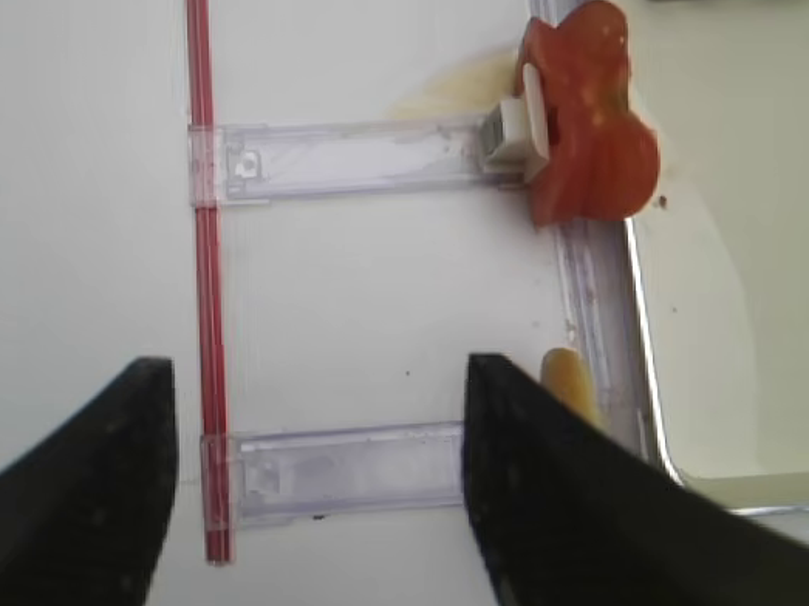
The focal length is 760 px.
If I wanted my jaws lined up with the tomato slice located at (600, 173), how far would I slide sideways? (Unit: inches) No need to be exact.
4 right
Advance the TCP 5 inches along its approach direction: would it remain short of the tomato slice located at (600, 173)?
yes
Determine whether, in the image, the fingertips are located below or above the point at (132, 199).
below
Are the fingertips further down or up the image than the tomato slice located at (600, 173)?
down
